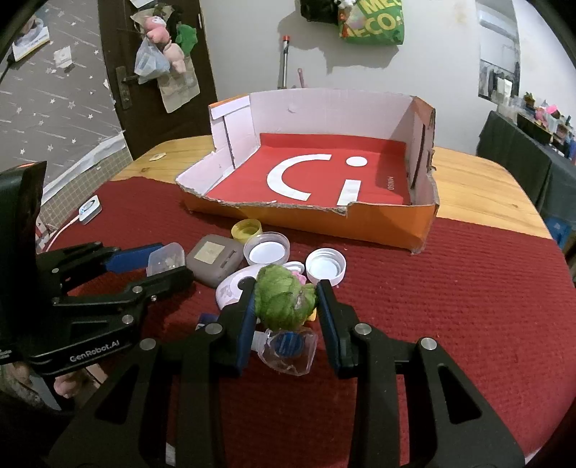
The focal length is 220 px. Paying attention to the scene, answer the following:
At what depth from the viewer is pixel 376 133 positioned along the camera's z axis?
306mm

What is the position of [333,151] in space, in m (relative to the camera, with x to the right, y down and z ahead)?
(0.078, -0.131, 0.348)

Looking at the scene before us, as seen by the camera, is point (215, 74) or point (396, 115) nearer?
point (396, 115)

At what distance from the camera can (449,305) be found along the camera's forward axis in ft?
0.45

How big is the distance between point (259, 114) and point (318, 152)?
0.419ft

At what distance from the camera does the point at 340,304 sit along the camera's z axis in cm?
9.2

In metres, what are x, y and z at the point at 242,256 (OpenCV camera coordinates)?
(-0.039, 0.023, 0.192)

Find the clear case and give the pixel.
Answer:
[166,258]

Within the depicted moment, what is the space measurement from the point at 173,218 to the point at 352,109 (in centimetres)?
30.7

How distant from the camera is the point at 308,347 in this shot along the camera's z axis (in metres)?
0.12

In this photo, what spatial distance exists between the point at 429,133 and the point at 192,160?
0.43m

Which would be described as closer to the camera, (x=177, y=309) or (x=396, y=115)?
(x=177, y=309)

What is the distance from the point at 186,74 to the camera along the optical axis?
3.505 feet

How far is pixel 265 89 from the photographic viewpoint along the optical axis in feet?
4.16

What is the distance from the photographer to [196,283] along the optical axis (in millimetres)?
187

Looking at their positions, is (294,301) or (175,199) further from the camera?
(175,199)

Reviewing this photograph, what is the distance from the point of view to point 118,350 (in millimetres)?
77

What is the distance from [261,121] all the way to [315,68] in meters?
1.03

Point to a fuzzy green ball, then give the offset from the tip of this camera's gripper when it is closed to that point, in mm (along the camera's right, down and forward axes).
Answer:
(284, 301), offset (-2, -3, -31)
